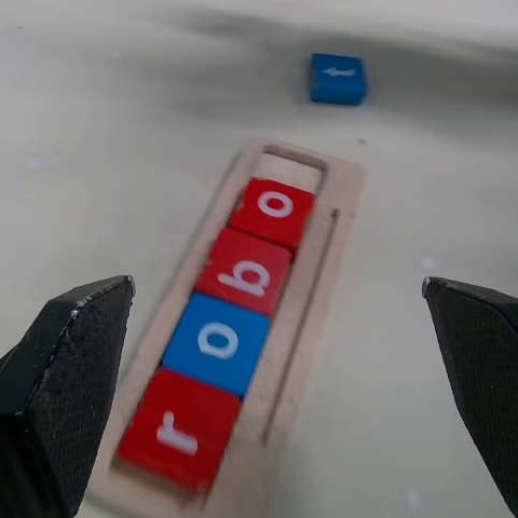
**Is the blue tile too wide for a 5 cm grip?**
No.

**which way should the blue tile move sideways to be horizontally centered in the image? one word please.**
Left.

